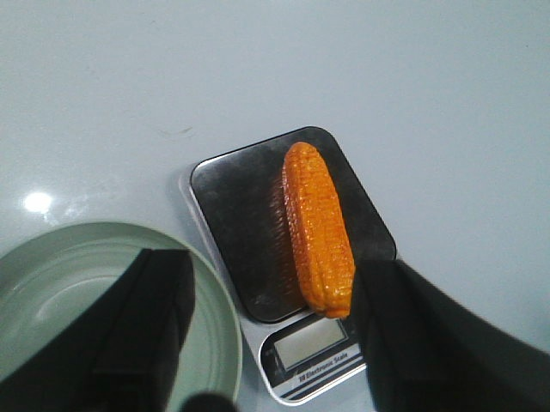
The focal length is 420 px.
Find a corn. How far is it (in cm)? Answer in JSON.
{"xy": [321, 249], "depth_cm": 29.1}
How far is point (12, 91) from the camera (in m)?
0.38
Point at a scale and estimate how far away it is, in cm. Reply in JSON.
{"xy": [306, 352], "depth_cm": 31.2}
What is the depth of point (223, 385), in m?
0.30
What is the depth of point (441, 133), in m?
0.45
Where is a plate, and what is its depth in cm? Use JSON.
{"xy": [54, 275], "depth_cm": 31.5}
